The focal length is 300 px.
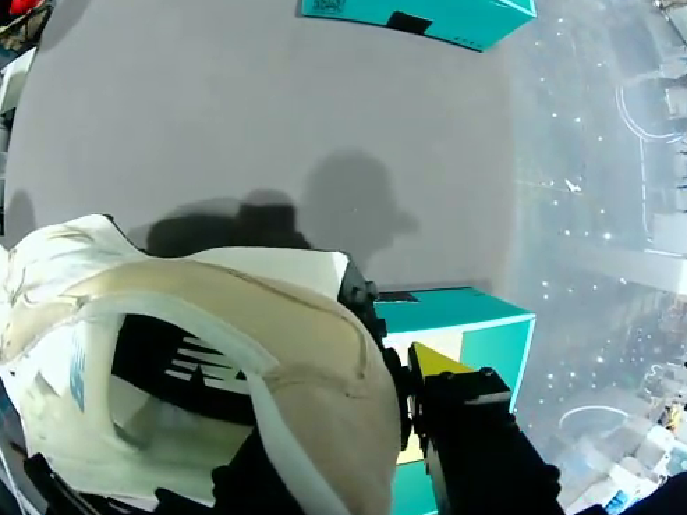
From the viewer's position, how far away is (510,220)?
0.423 meters

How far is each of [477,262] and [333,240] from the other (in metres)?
0.224

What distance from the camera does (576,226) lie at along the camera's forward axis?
455 mm

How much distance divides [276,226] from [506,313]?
298mm

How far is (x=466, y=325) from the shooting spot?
275 mm

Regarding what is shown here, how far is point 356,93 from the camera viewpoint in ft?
1.162

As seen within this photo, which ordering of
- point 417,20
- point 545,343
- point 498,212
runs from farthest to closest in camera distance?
1. point 545,343
2. point 498,212
3. point 417,20

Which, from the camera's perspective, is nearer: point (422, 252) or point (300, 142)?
point (300, 142)

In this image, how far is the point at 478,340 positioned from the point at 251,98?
1.521 ft

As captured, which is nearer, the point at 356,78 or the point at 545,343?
the point at 356,78

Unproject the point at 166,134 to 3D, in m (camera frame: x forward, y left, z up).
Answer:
(0.322, 0.245, 0.158)

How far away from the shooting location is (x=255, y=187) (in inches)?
14.04

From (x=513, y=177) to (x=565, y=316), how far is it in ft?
1.096

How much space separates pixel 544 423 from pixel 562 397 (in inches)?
3.41

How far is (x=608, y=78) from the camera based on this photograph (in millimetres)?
419

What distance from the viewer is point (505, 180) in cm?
41.0

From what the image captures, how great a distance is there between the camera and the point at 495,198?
0.412 m

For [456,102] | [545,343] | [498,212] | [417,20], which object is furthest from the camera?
[545,343]

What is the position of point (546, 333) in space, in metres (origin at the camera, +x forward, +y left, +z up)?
(0.484, -0.407, -0.164)

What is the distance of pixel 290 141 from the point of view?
1.159 ft

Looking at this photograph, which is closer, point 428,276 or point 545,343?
point 428,276

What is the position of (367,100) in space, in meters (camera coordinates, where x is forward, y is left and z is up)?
(0.358, -0.027, 0.211)

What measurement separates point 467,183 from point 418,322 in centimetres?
23.5
